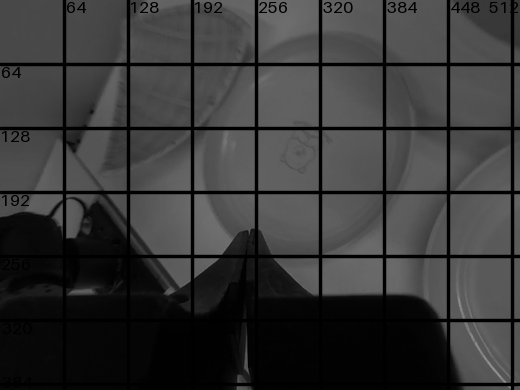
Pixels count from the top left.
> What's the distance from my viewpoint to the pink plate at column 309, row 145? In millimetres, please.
Approx. 289 millimetres.
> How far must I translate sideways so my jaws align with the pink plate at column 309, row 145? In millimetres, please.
Right 49 millimetres.
